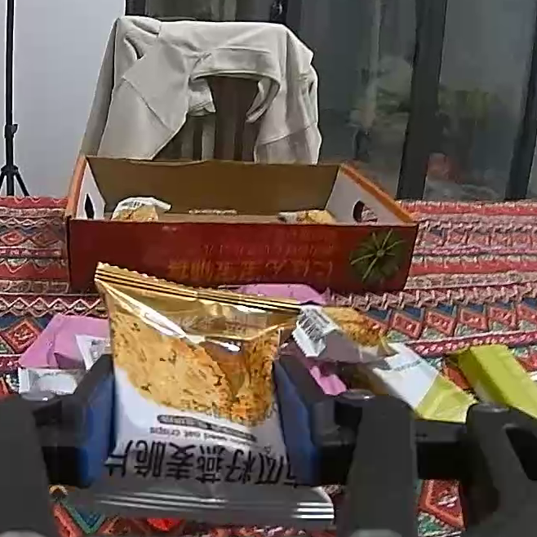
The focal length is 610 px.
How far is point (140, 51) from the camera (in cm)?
136.5
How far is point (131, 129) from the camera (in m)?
1.38
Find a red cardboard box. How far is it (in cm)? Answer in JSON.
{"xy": [361, 252], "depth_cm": 55.3}
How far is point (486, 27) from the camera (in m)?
2.25
